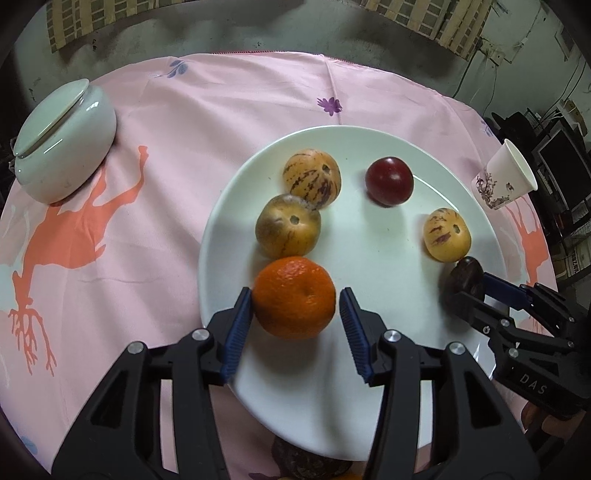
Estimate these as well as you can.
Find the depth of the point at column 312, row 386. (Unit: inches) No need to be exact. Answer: 5 in
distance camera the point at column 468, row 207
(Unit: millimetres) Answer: 182 mm
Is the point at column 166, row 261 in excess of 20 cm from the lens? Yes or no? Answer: no
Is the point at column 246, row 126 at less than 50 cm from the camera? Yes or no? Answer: yes
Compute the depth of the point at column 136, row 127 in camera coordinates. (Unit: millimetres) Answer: 179 mm
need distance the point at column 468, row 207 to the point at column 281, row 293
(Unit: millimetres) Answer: 209 mm
